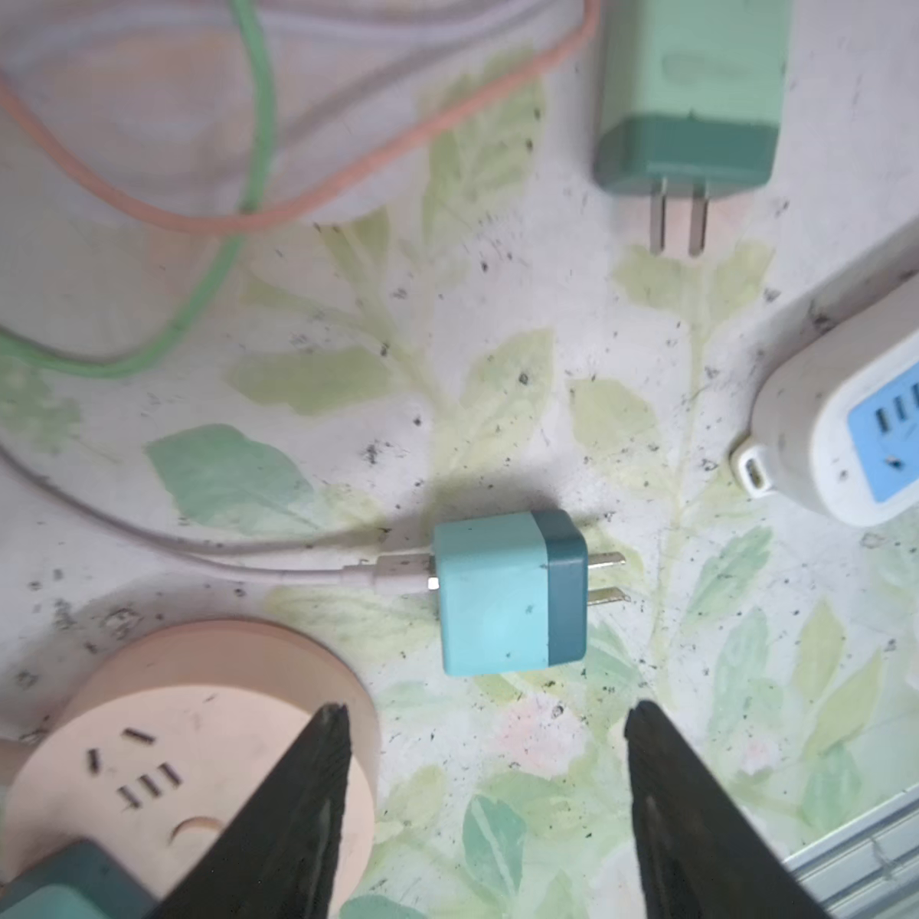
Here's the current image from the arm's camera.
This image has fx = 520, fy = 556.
Operator: How should I move, left or right, to get my gripper in line with the round pink socket at [188, 764]? It may not be in the frame, in which case answer "null".
Robot: Left.
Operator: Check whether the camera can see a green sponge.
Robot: No.
